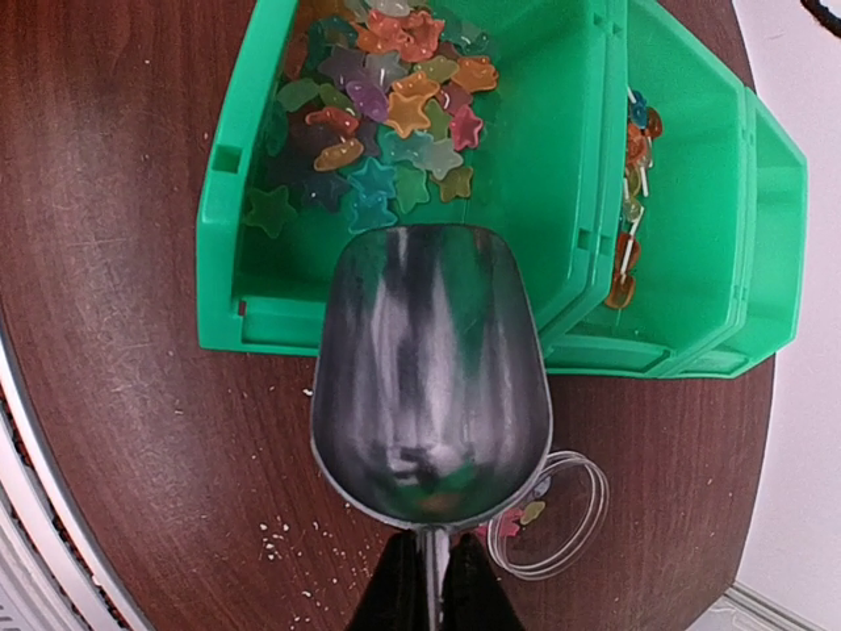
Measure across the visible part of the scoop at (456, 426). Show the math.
Real size ≈ 5.5 cm
Endpoints: (312, 426), (551, 426)
Apparent size = 551 - 312 = 239 px
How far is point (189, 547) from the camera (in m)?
0.211
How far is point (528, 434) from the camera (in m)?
0.094
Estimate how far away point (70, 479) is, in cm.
18.0
